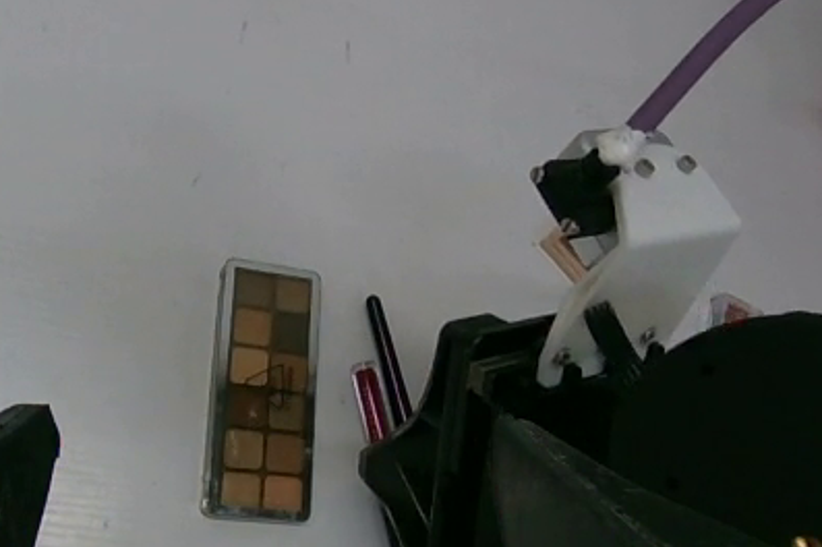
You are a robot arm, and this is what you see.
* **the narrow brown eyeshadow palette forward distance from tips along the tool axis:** 169 mm
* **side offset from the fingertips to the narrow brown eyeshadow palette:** Left by 13 mm
